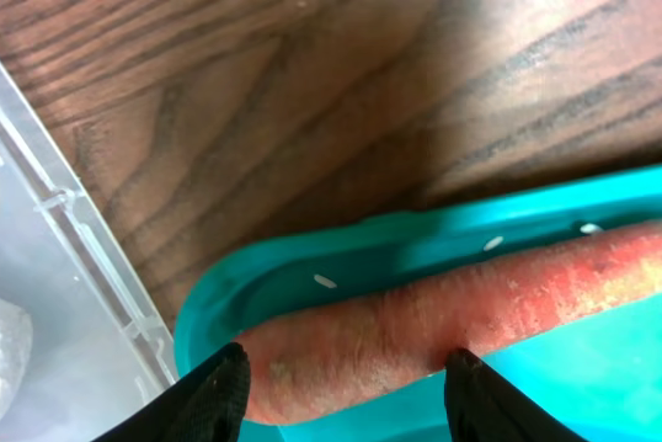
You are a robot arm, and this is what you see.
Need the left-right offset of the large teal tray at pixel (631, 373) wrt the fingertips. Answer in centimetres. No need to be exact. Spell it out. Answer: Right: eight centimetres.
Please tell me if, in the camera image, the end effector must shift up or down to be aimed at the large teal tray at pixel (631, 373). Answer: Down.
